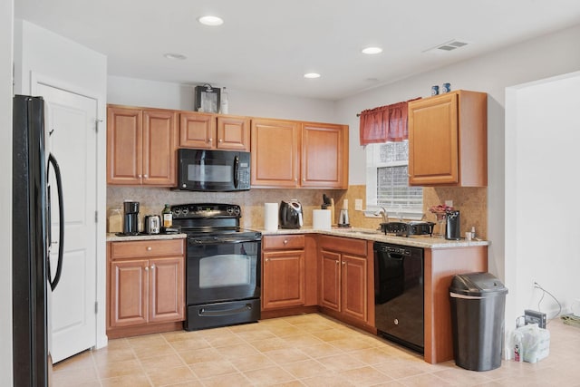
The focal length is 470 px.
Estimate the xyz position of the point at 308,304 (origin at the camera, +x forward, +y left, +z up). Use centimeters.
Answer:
(507, -20, -119)

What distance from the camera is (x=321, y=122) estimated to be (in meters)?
5.74

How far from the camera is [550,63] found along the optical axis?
11.2ft

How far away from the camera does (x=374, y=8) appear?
304 cm

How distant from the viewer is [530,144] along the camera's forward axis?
468 centimetres

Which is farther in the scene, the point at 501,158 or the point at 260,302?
the point at 260,302

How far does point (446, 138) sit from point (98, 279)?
309 centimetres

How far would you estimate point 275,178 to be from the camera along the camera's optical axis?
207 inches

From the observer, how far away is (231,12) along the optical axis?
3102 millimetres

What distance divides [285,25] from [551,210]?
3.39 metres

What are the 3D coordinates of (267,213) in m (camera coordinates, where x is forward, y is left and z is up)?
(5.12, 0.24, -0.22)

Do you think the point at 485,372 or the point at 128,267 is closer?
the point at 485,372

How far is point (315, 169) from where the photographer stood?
550 centimetres

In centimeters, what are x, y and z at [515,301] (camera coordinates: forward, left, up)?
(376, -180, -86)

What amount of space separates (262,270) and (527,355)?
247 cm

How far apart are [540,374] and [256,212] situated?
3.22 meters

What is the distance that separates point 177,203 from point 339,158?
1971 mm

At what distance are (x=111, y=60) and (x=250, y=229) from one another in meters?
2.16

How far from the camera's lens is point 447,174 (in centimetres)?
382

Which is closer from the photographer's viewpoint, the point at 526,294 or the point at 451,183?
the point at 451,183

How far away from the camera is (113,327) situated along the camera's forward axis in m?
4.12
